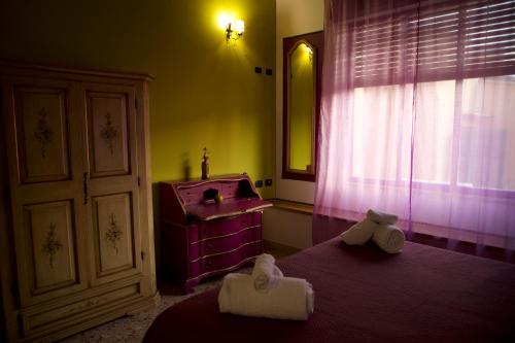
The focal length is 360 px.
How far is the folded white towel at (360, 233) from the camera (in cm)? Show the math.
Edge pixels: (345, 244), (374, 222)
Real span ≈ 23.0 cm
Apparent span = √((374 − 345)² + (244 − 222)²) = 36 px
Distance = focal length × real span ÷ apparent span = 360 × 23.0 ÷ 36 = 230.0 cm
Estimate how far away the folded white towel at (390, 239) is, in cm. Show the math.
Edge pixels: (371, 239), (405, 239)
Real span ≈ 20.1 cm
Apparent span = 405 − 371 = 34 px
Distance = focal length × real span ÷ apparent span = 360 × 20.1 ÷ 34 = 212.8 cm
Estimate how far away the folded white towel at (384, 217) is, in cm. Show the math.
Edge pixels: (366, 214), (397, 221)
Real span ≈ 20.8 cm
Apparent span = √((397 − 366)² + (221 − 214)²) = 32 px
Distance = focal length × real span ÷ apparent span = 360 × 20.8 ÷ 32 = 234.0 cm
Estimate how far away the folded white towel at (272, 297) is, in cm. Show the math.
Edge pixels: (218, 292), (314, 300)
Real span ≈ 37.1 cm
Apparent span = √((314 − 218)² + (300 − 292)²) = 96 px
Distance = focal length × real span ÷ apparent span = 360 × 37.1 ÷ 96 = 139.1 cm
